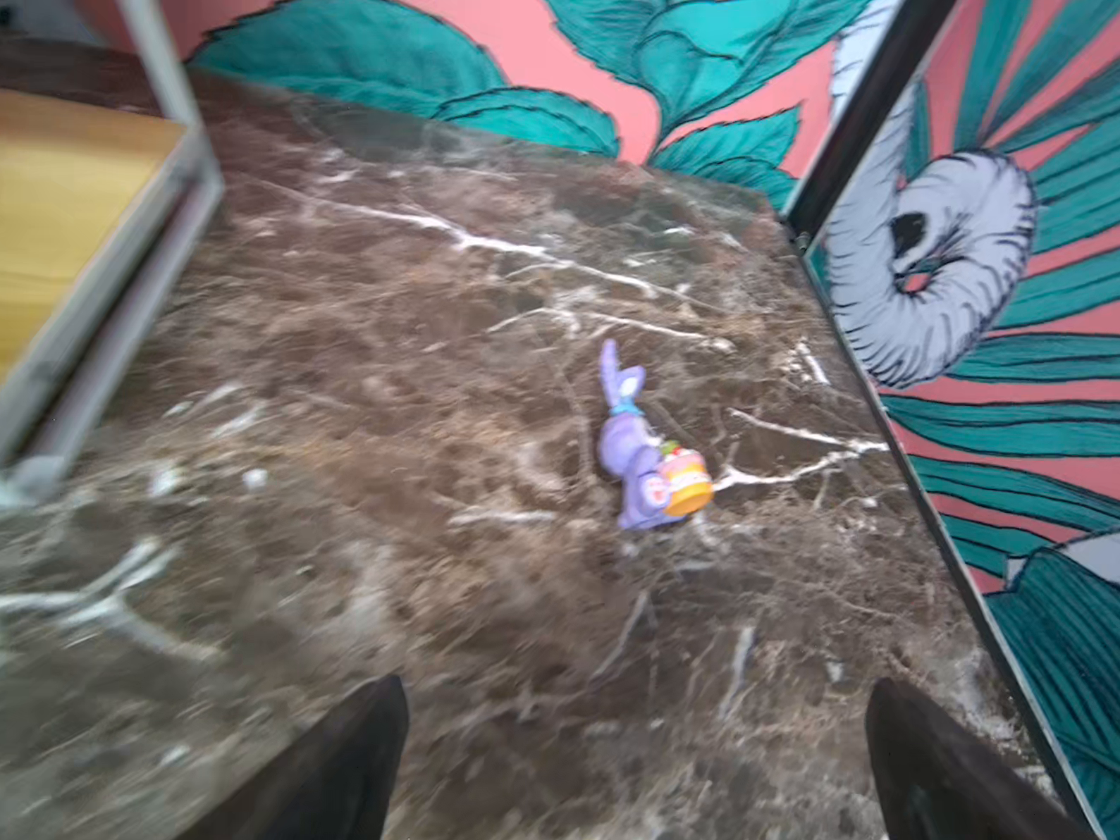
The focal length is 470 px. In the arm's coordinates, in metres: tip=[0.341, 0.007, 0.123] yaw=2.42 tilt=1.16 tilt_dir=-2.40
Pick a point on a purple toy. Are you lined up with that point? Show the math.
Purple toy: at (663, 473)
Where the gripper would land, going straight down: (559, 770)
Gap right in the image ≈ 0.032 m
Gap up in the image ≈ 0.107 m
Image right, in the arm's axes = (cos(yaw), sin(yaw)) = (cos(2.42), sin(2.42)) = (-0.751, 0.661)
Image up, in the arm's axes = (-sin(yaw), cos(yaw)) = (-0.661, -0.751)
Move = gap right * image right + gap up * image up = 0.032 * (-0.751, 0.661) + 0.107 * (-0.661, -0.751) = (-0.095, -0.059) m
Goal = tip + move = (0.341, 0.007) + (-0.095, -0.059) = (0.246, -0.052) m
Distance to move = sqrt((-0.095)^2 + (-0.059)^2) = 0.112 m
Lined up (within 0.02 m)? 0.112 >= 0.02, so no
